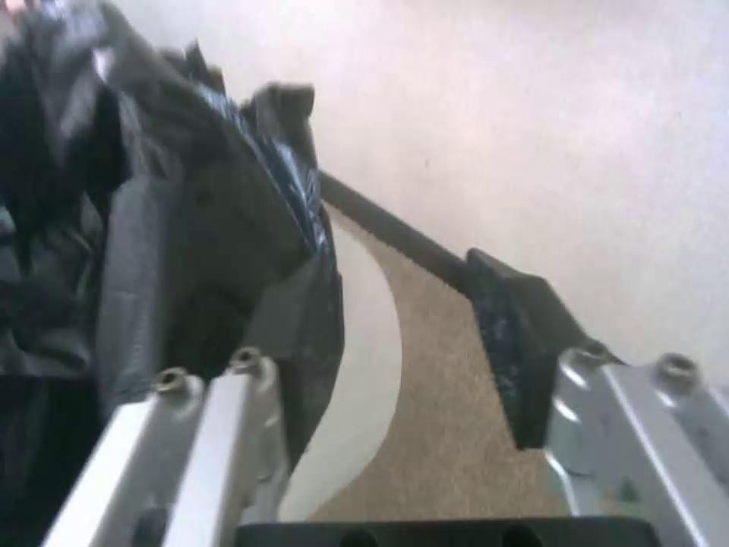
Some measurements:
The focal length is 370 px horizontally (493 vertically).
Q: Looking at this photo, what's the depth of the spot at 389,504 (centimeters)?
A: 48.6
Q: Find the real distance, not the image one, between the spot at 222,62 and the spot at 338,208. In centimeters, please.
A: 32.1
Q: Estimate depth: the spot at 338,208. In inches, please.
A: 29.4
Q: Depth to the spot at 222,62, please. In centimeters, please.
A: 74.0
